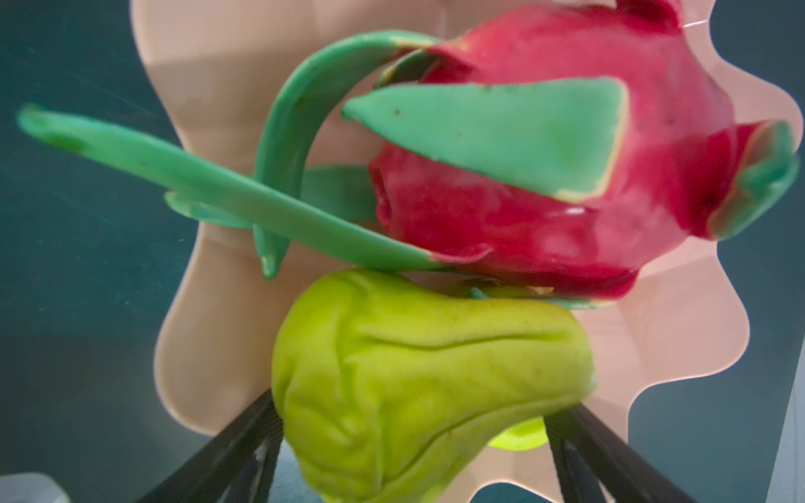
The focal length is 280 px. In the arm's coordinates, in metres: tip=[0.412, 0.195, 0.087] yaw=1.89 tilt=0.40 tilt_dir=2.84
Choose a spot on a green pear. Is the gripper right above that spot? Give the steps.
Green pear: at (427, 374)
Where the gripper would land: (419, 412)
Gap right in the image: about -0.005 m, after correcting for the viewing angle (in raw pixels, the point is right of the landing spot)
Gap up in the image: about 0.026 m
Image right, in the arm's axes = (cos(yaw), sin(yaw)) = (cos(1.89), sin(1.89)) = (-0.314, 0.949)
Image up, in the arm's axes = (-sin(yaw), cos(yaw)) = (-0.949, -0.314)
Move = gap right * image right + gap up * image up = -0.005 * (-0.314, 0.949) + 0.026 * (-0.949, -0.314) = (-0.023, -0.013) m
Target = tip + move = (0.412, 0.195) + (-0.023, -0.013) = (0.389, 0.182) m
Length of the move = sqrt((-0.023)^2 + (-0.013)^2) = 0.026 m
Lined up (within 0.02 m)? 0.026 >= 0.02, so no
